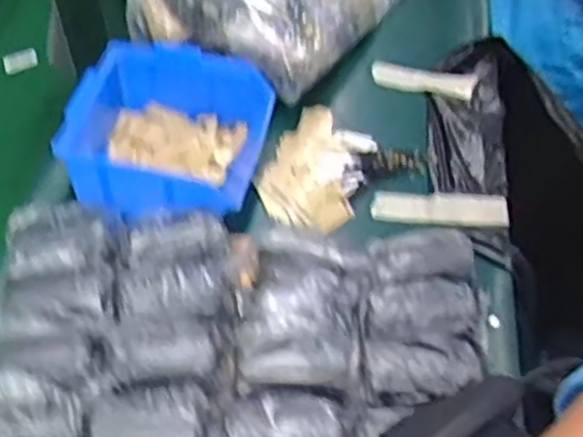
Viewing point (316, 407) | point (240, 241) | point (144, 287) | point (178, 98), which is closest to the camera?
point (316, 407)

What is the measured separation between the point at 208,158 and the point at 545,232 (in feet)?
1.030

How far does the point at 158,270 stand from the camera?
459 mm

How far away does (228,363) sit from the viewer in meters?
0.452

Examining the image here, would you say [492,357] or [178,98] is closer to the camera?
[492,357]

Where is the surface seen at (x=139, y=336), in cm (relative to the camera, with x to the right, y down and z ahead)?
(-9.2, 7.1, 43.0)

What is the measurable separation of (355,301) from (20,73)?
1.367 feet

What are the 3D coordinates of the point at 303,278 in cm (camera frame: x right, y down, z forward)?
(0.7, 3.8, 46.0)

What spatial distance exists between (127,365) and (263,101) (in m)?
0.245

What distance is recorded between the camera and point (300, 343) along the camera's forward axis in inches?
16.85

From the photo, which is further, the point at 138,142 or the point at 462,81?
the point at 462,81

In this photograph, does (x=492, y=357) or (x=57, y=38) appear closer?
(x=492, y=357)

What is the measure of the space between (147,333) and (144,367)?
0.022 metres

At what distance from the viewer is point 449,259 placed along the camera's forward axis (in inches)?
18.47

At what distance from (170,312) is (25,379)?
93 mm

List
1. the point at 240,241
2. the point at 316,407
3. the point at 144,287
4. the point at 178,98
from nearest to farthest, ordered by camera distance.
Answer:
the point at 316,407 < the point at 144,287 < the point at 240,241 < the point at 178,98

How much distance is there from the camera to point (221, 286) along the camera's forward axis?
0.458 meters

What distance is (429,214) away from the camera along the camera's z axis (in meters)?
0.552

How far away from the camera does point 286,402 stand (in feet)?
1.329

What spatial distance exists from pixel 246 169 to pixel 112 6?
0.170m

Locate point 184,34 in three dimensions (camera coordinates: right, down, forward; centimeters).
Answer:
(-9.3, -16.0, 62.1)

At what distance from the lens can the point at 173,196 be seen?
0.499m

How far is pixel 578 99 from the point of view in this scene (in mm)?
1002
